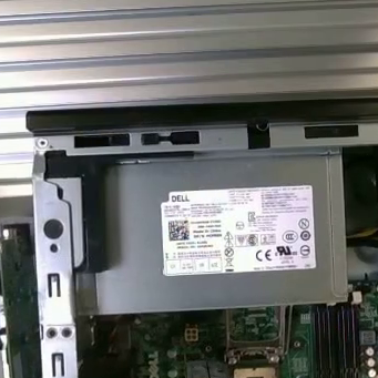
narrower than 4.5 centimetres, the power supply @ <208, 247>? (yes/no)
Answer:
No
What's the span of the power supply @ <208, 247> along its longest direction?
Answer:
About 12.1 centimetres
Work out how far the power supply @ <208, 247> is from the camera's viewpoint.
Answer:
About 22.3 centimetres
